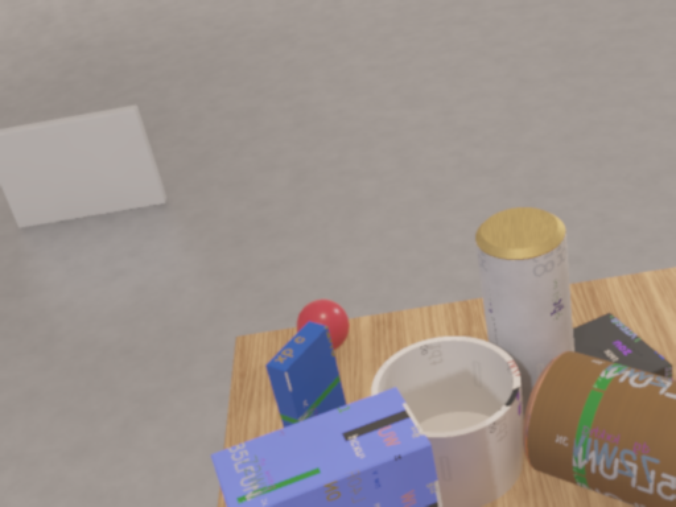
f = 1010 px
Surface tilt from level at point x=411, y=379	88 deg
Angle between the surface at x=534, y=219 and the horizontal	0 deg
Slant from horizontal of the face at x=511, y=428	88 deg
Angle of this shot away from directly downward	57 deg
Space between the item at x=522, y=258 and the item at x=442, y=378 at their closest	4 millimetres
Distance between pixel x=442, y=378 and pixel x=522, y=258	112 millimetres
